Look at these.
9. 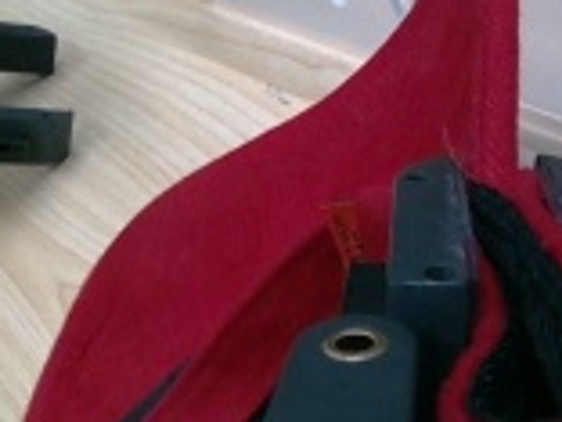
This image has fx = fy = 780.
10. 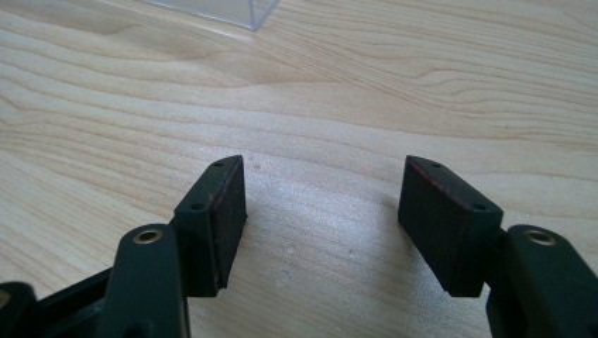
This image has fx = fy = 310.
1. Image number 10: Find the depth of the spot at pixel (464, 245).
0.065 m
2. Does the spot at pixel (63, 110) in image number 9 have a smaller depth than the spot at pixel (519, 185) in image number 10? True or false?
False
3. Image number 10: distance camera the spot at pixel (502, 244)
0.063 m
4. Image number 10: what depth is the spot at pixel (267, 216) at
0.107 m
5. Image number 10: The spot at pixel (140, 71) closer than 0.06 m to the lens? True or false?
False
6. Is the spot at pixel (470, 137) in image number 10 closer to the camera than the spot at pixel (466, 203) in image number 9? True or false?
False
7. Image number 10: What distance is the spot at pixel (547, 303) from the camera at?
0.047 m
